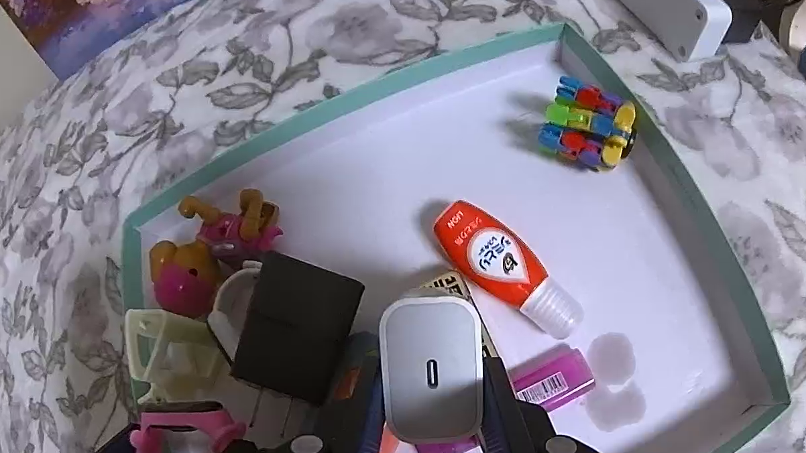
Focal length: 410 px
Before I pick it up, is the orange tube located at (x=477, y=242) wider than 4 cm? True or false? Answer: False
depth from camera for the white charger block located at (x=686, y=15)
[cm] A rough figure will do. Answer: 18 cm
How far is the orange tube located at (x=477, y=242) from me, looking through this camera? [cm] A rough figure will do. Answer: 17 cm
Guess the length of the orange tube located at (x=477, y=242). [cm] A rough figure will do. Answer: 7 cm
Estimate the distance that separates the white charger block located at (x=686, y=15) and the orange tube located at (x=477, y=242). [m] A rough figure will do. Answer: 0.20 m
